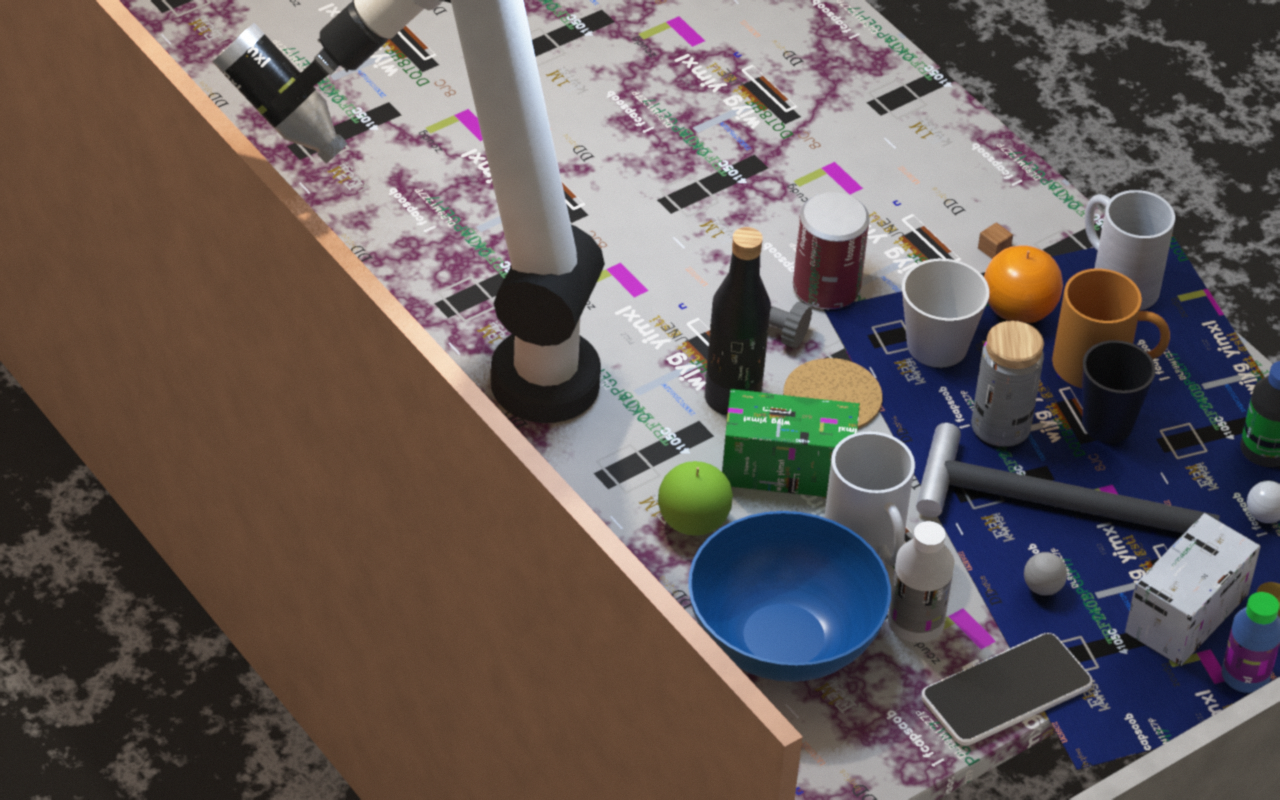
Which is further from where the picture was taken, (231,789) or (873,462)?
(231,789)

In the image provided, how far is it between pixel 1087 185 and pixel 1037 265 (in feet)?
3.736

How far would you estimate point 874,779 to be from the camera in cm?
364.5

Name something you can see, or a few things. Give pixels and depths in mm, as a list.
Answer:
- jar [1008, 383]: 3876 mm

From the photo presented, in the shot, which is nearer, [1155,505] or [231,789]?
[1155,505]

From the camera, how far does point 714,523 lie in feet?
12.519

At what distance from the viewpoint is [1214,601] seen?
3740 millimetres

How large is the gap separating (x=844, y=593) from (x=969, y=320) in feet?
1.196

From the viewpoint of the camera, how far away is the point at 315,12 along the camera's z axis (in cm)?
437.5

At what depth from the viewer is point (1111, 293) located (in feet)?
13.170

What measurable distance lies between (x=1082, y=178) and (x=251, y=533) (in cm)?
141.1

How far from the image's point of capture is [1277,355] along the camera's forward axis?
493.9cm

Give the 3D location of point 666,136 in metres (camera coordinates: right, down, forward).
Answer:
(0.030, -0.295, 4.258)

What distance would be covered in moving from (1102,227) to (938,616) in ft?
1.798

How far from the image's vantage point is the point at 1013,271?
13.213 feet

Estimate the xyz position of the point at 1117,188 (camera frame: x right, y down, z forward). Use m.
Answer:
(0.645, -0.286, 5.144)

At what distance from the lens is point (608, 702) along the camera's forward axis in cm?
367.3

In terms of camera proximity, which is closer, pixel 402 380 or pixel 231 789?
pixel 402 380
